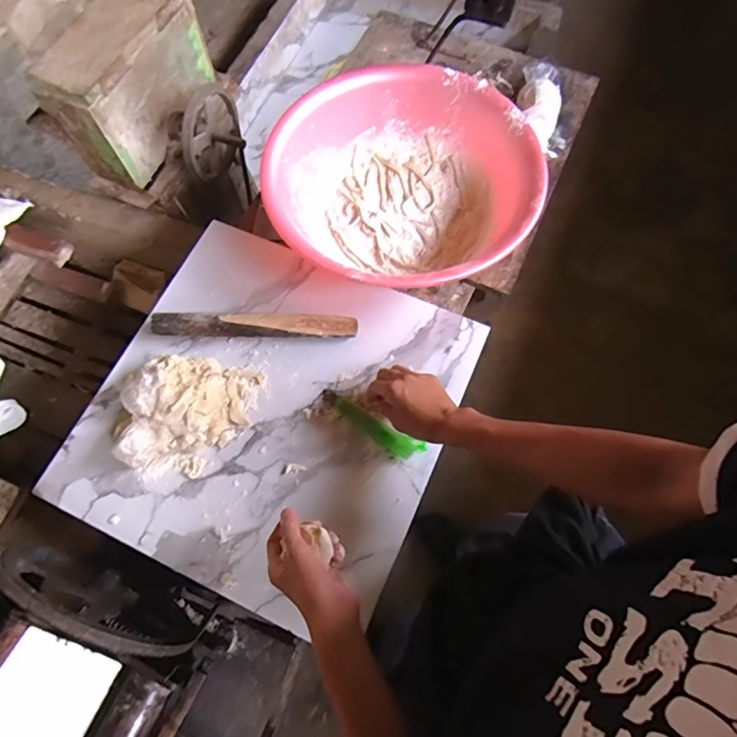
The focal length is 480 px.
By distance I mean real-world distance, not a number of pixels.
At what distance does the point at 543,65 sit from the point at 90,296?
110.4 centimetres

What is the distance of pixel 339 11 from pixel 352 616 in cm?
264.7

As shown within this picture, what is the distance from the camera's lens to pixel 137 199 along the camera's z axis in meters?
1.034

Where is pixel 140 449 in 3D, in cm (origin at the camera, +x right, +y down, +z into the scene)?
(-30.5, 10.8, 63.5)

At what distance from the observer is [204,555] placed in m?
0.622

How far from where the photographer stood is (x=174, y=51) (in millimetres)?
990

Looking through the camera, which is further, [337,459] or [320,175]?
[320,175]

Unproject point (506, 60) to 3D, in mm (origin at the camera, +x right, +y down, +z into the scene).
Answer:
(272, -607, 938)

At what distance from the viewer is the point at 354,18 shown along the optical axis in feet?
7.589

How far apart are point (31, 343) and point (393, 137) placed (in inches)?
38.62

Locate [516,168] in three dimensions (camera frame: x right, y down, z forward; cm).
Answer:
(23.8, -32.1, 76.6)

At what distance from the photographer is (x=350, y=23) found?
2316 mm

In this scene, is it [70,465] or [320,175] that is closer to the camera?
[70,465]

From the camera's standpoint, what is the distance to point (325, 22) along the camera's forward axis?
2.223 meters

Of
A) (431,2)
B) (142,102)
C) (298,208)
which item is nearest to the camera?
(298,208)

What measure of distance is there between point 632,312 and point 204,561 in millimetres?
1798

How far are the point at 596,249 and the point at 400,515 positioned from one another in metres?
1.502

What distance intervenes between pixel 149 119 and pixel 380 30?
0.510 m

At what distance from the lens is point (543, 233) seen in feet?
5.684

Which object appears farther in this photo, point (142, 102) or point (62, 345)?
point (62, 345)

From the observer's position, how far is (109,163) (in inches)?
38.30

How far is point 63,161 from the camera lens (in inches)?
64.20

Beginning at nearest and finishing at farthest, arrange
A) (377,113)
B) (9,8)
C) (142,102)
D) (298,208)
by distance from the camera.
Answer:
(298,208) < (377,113) < (142,102) < (9,8)
